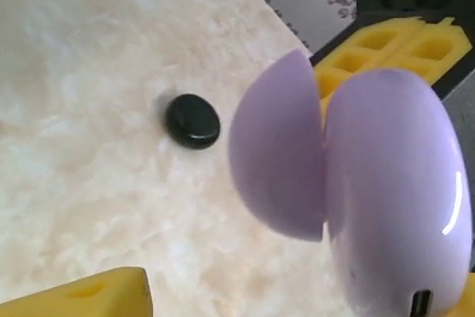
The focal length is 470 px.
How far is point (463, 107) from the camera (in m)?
0.108
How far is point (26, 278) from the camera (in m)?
0.254
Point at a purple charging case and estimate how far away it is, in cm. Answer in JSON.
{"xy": [379, 172], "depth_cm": 7.0}
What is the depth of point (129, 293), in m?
0.084
